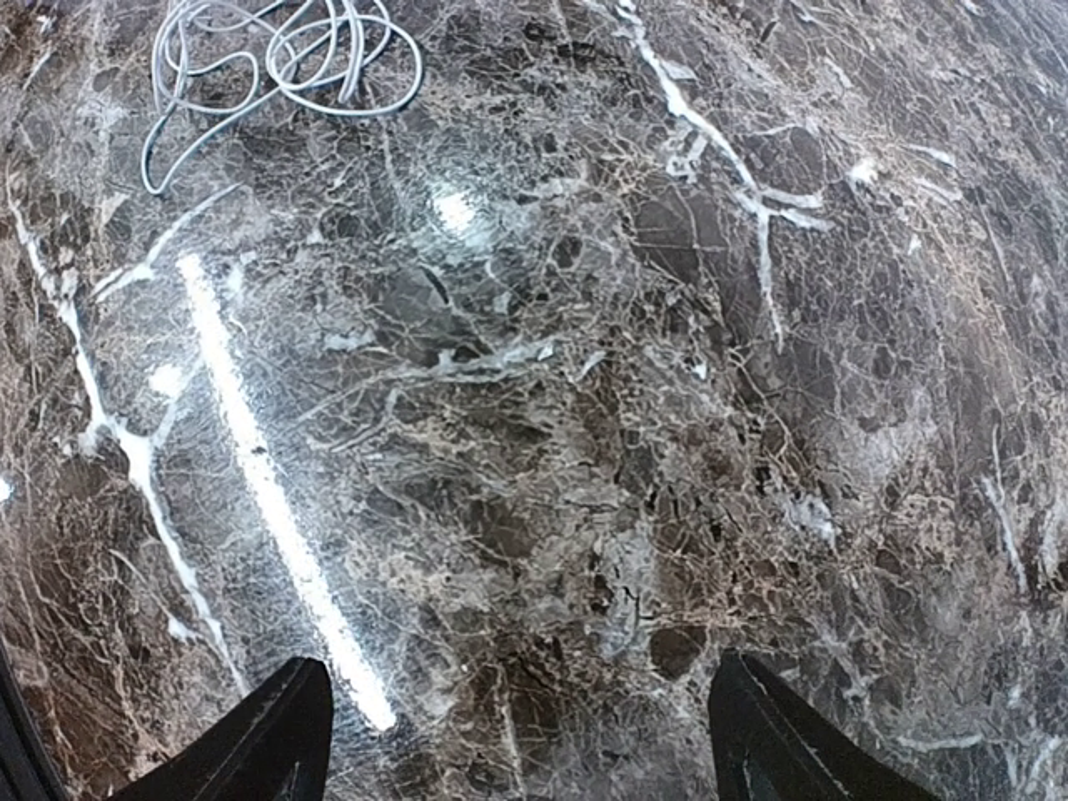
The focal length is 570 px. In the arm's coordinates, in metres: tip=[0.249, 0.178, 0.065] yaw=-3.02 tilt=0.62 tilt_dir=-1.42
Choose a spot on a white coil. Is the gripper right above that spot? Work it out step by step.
White coil: pixel (324, 32)
Spot straight below the gripper: (526, 627)
Error right in the picture: about -0.077 m
Error up in the picture: about 0.212 m
Picture right, in the arm's axes = (cos(yaw), sin(yaw)) = (cos(-3.02), sin(-3.02)) = (-0.993, -0.121)
Picture up, in the arm's axes = (-sin(yaw), cos(yaw)) = (0.121, -0.993)
Move = error right * picture right + error up * picture up = -0.077 * (-0.993, -0.121) + 0.212 * (0.121, -0.993) = (0.102, -0.201) m
Goal = tip + move = (0.249, 0.178) + (0.102, -0.201) = (0.351, -0.023) m
Distance to move = sqrt(0.102^2 + (-0.201)^2) = 0.225 m
Lined up (within 0.02 m)? 0.225 >= 0.02, so no
